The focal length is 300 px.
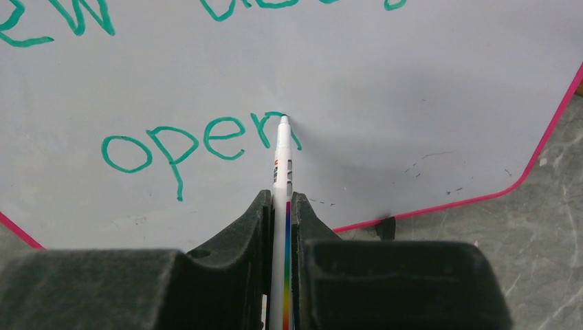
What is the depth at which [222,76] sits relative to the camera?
0.169 m

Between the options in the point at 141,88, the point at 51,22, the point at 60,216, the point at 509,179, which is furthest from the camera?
the point at 509,179

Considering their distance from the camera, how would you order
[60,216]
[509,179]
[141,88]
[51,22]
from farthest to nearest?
[509,179] > [60,216] > [141,88] > [51,22]

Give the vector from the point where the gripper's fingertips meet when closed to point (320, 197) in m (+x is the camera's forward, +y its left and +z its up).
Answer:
(0.099, -0.025, -0.010)

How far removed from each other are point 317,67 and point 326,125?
0.043 meters

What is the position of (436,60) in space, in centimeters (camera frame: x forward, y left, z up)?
(18.1, -8.5, 6.3)

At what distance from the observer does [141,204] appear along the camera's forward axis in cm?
22.5

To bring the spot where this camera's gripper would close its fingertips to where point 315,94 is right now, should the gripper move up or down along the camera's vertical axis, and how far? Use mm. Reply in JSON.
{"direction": "up", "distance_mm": 62}

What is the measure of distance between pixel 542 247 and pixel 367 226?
19.2 centimetres

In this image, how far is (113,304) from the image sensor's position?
0.105 ft

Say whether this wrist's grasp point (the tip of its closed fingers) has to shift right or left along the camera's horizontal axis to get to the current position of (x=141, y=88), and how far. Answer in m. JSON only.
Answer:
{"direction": "left", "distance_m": 0.082}

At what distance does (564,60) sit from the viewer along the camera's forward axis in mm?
193

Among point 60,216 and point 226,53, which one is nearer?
point 226,53

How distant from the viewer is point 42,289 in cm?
3.3

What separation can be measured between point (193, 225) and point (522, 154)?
0.282m

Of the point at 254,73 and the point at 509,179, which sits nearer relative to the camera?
the point at 254,73

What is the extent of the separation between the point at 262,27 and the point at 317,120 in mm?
68

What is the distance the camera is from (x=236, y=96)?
7.04 inches

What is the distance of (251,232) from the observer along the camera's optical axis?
97 mm

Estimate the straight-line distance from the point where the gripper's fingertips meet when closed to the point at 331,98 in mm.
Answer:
77

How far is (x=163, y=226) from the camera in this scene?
244mm

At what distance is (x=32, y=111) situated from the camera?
0.545 ft

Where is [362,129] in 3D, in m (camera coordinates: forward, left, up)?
(0.209, -0.046, 0.024)

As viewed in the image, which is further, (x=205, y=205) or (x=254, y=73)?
(x=205, y=205)

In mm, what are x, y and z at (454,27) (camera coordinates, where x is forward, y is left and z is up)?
(168, -90, 77)

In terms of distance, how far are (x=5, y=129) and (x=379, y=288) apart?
0.227 meters

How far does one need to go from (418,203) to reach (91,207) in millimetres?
269
